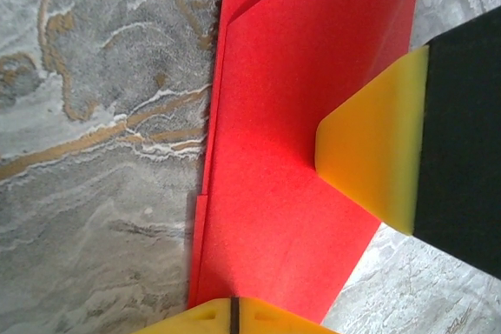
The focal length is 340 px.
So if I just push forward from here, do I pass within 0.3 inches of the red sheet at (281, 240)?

No.

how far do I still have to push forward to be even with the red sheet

0.7 inches.

